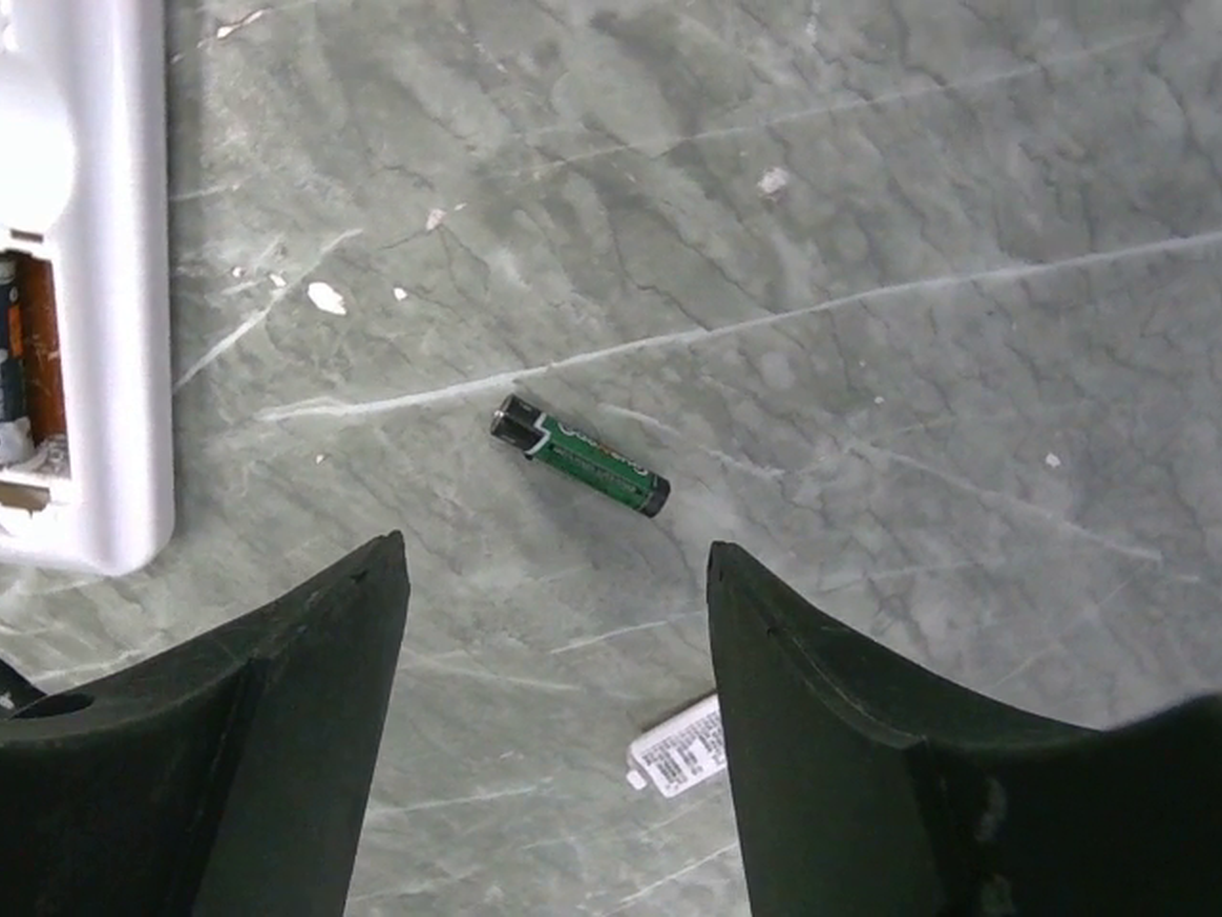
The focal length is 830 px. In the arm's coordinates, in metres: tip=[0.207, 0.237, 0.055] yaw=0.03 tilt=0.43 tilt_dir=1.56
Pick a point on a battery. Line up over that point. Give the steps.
Battery: pixel (526, 428)
Going straight down, the gripper lands at: (555, 465)
Gap right in the picture ~ -0.007 m
Gap up in the picture ~ 0.009 m
Picture right, in the arm's axes = (cos(yaw), sin(yaw)) = (cos(0.03), sin(0.03)) = (1.000, 0.030)
Picture up, in the arm's axes = (-sin(yaw), cos(yaw)) = (-0.030, 1.000)
Move = gap right * picture right + gap up * picture up = -0.007 * (1.000, 0.030) + 0.009 * (-0.030, 1.000) = (-0.007, 0.009) m
Goal = tip + move = (0.207, 0.237) + (-0.007, 0.009) = (0.200, 0.246) m
Length of the move = sqrt((-0.007)**2 + 0.009**2) = 0.011 m
Lined up before the move (within 0.02 m)? 0.011 < 0.02, so yes
